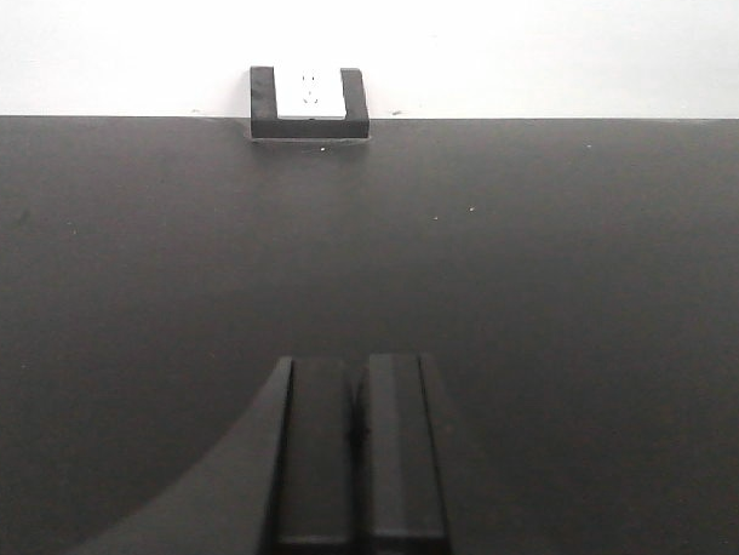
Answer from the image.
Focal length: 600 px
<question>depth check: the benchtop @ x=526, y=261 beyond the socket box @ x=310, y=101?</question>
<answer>No</answer>
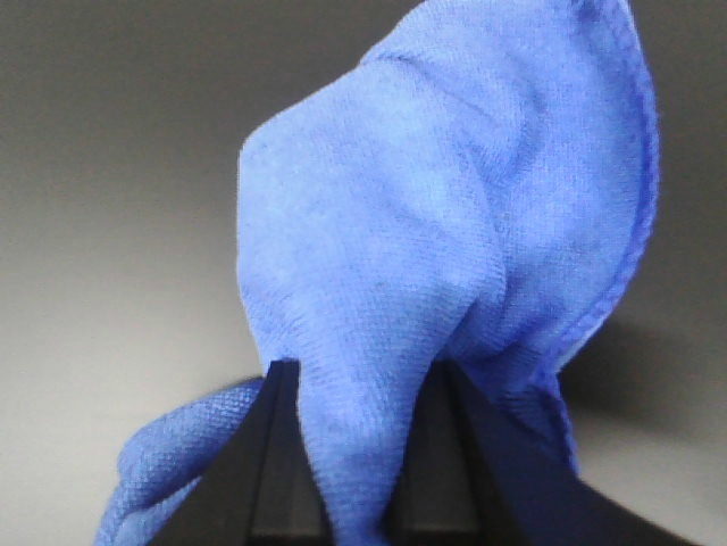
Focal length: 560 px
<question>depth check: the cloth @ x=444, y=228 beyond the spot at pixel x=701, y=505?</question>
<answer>No</answer>
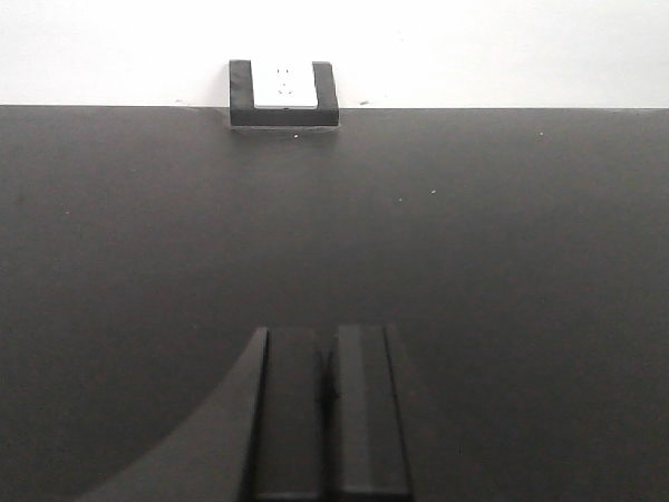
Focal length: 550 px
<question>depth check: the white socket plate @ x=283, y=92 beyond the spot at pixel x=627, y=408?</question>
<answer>Yes</answer>
